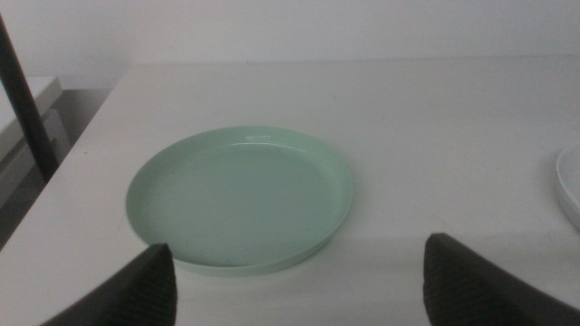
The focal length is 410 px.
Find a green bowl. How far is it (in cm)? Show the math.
Position in the image: (240, 199)
Endpoints: (125, 201), (352, 201)
Size in pixels = 352 - 125 = 227 px
Real size ~ 17.6 cm
Distance from the camera = focal length * real size / size in pixels = 410 * 17.6 / 227 = 31.8 cm
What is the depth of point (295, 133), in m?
0.396
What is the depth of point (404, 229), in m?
0.311
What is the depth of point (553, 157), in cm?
38.7
